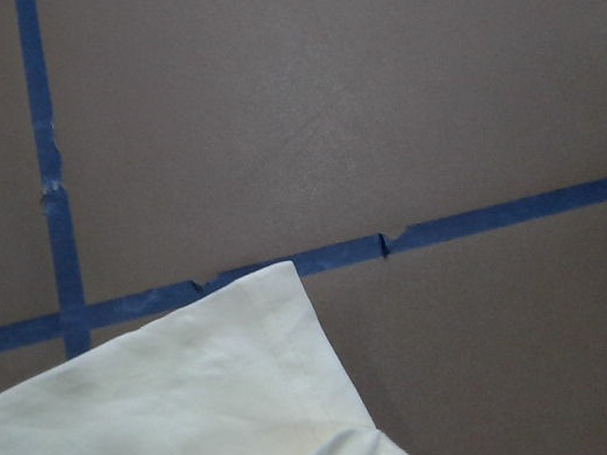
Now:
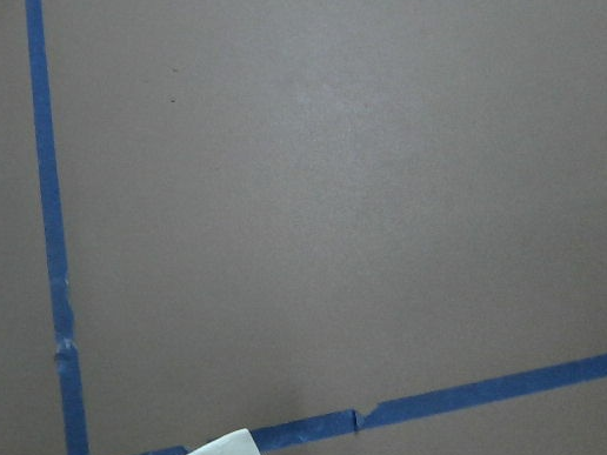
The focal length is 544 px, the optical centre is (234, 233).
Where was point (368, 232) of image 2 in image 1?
[382, 65]
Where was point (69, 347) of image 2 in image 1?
[58, 189]
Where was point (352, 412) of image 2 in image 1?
[379, 236]
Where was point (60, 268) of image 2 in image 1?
[45, 113]
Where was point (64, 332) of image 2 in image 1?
[50, 174]
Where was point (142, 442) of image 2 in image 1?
[145, 279]
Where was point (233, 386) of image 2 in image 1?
[245, 218]
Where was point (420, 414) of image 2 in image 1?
[455, 235]
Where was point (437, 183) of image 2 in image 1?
[450, 19]
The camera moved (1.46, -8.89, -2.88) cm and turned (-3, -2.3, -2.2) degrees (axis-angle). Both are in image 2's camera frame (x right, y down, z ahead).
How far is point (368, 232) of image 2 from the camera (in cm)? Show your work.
Same point in image 1: (382, 65)
Lens distortion: small
Corrected for the turn = (382, 65) rotated by (3, 2.3, 2.2) degrees = (416, 37)
Parallax in y = 37 - 232 = -195 px
Pixels from centre = 37 - 233 = -196 px
Depth = (focal length × move down - pixels from centre × move ahead) / parallax = (544 × (-8.89) - (-196) × (-2.88)) / (-195) = (-4836.16 - 564.48) / (-195) = -5400.64 / (-195) = 27.7 cm
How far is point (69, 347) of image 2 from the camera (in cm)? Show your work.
Same point in image 1: (58, 189)
Lens distortion: small
Corrected for the turn = (58, 189) rotated by (3, 2.3, 2.2) degrees = (83, 155)
Parallax in y = 155 - 347 = -192 px
Pixels from centre = 155 - 233 = -78 px
Depth = (focal length × move down - pixels from centre × move ahead) / parallax = (544 × (-8.89) - (-78) × (-2.88)) / (-192) = (-4836.16 - 224.64) / (-192) = -5060.8 / (-192) = 26.4 cm
